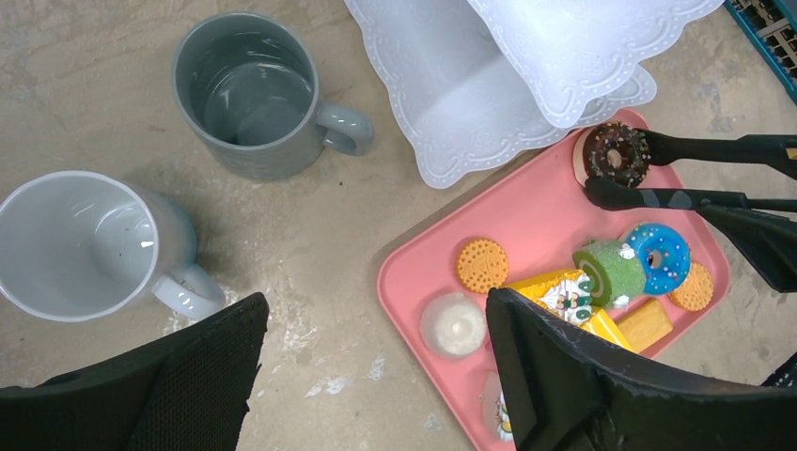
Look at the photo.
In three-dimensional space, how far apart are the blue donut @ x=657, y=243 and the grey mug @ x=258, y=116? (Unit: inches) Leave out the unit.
14.4
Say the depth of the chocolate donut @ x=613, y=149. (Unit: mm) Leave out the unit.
360
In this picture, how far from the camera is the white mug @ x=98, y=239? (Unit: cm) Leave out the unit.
30.2
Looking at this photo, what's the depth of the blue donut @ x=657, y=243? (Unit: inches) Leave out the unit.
14.3
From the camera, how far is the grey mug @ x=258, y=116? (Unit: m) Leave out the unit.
0.331
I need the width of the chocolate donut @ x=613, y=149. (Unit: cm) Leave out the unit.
7.1
